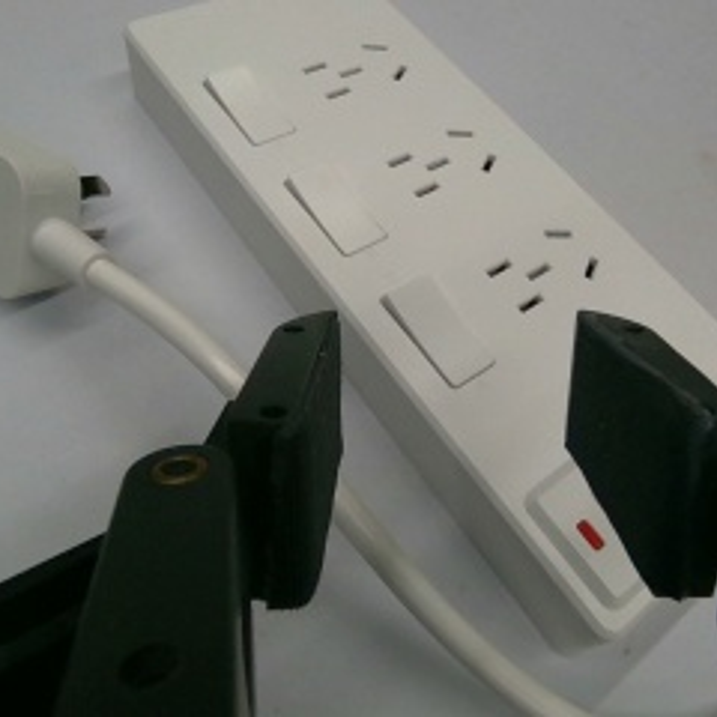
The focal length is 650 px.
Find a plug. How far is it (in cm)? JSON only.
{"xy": [4, 189], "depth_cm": 14.7}
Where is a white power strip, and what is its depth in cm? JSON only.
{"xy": [419, 225], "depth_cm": 17.3}
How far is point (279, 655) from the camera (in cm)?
14.0
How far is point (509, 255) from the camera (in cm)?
17.4
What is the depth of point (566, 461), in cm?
14.6
